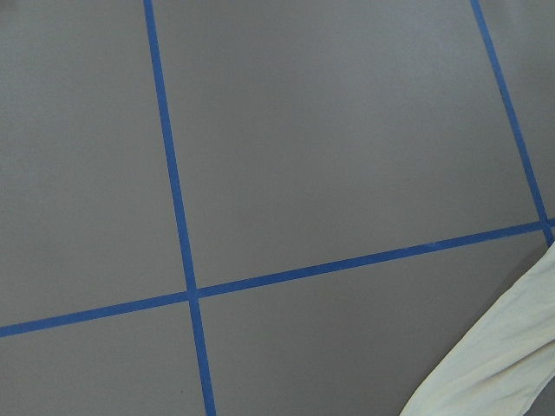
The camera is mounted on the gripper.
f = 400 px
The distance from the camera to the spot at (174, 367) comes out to 0.405 m.
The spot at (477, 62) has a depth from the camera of 0.486 m.
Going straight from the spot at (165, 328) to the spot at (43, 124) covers 0.260 m.
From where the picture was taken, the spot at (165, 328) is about 0.411 m away.
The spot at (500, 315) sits 0.425 m from the camera.
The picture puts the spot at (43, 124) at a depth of 0.443 m.
